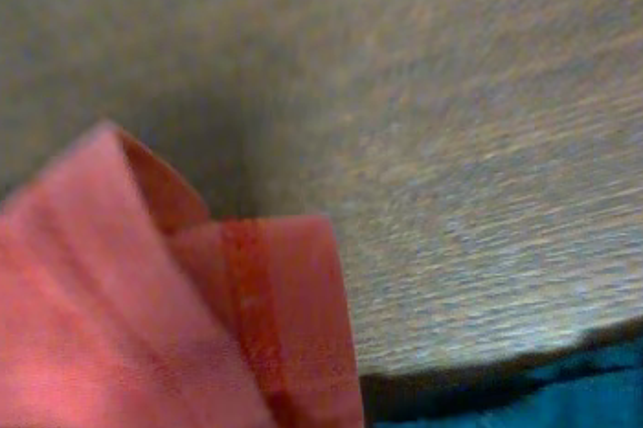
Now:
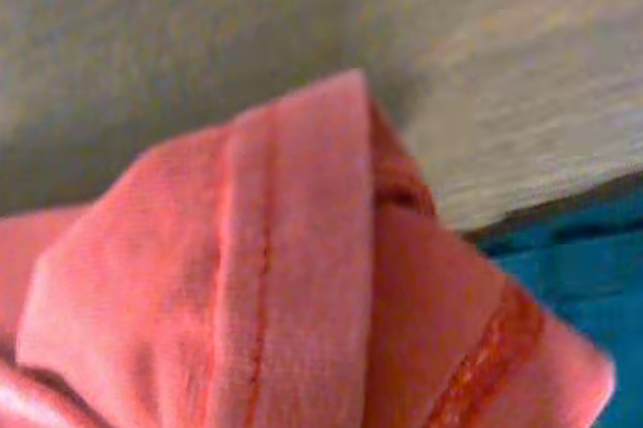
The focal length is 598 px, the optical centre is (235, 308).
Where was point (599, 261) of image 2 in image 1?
[612, 388]
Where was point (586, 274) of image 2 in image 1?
[599, 402]
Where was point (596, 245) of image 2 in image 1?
[607, 370]
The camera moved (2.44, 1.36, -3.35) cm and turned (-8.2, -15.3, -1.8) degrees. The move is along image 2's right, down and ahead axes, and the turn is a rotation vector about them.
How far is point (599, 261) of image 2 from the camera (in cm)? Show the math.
In image 1: (612, 388)
Lens distortion: small
With the camera's turn undone = (612, 388) rotated by (8.2, 15.3, 1.8) degrees = (879, 328)
Disparity in x = 879 - 599 = 280 px
Pixels from centre = 879 - 235 = 644 px
Depth = (focal length * move right - pixels from centre * move ahead) / disparity = (598 * 2.44 - 644 * (-3.35)) / 280 = (1459.12 - (-2157.4)) / 280 = 3616.52 / 280 = 12.9 cm
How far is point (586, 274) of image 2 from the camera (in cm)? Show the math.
In image 1: (599, 402)
Lens distortion: small
With the camera's turn undone = (599, 402) rotated by (8.2, 15.3, 1.8) degrees = (856, 344)
Disparity in x = 856 - 586 = 270 px
Pixels from centre = 856 - 235 = 621 px
Depth = (focal length * move right - pixels from centre * move ahead) / disparity = (598 * 2.44 - 621 * (-3.35)) / 270 = (1459.12 - (-2080.35)) / 270 = 3539.47 / 270 = 13.1 cm
